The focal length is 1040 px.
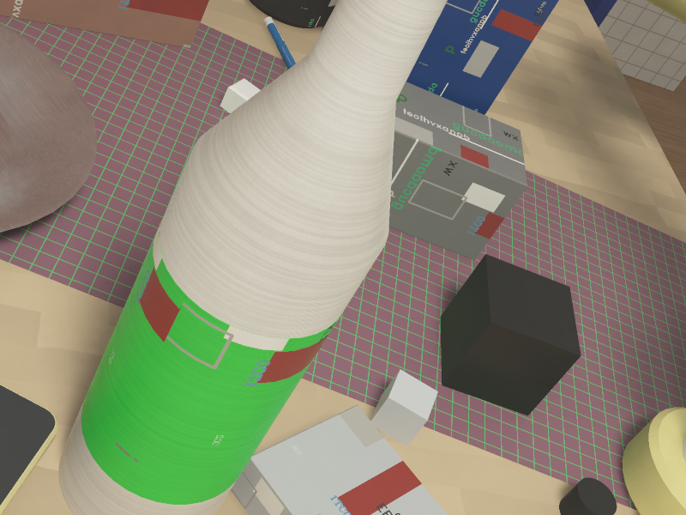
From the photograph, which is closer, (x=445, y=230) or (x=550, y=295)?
(x=550, y=295)

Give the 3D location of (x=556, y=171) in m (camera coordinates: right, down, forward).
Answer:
(0.176, -0.071, 0.856)

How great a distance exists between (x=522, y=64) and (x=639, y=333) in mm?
331

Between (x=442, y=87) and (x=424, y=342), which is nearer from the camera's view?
(x=424, y=342)

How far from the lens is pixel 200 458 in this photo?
0.413 meters

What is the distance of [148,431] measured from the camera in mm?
405

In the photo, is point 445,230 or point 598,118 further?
point 598,118

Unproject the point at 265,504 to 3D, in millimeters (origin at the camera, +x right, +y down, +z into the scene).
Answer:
(-36, 114, 483)

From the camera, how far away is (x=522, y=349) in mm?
592

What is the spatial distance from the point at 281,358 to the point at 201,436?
5.2 cm

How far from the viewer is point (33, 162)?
0.587m

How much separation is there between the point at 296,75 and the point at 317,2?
1.664 ft

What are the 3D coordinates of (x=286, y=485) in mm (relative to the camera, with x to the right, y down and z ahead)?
(-26, 105, 480)

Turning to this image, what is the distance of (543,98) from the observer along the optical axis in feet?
3.083

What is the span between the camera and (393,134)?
347mm

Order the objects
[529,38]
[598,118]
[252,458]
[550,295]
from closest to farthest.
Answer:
[252,458], [550,295], [529,38], [598,118]

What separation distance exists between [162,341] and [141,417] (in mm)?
41

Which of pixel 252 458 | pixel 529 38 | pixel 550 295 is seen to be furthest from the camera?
pixel 529 38

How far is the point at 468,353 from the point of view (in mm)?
596

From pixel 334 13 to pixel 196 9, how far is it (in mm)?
431

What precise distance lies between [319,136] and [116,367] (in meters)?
0.139

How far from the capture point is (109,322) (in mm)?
541

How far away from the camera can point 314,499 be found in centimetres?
48.1
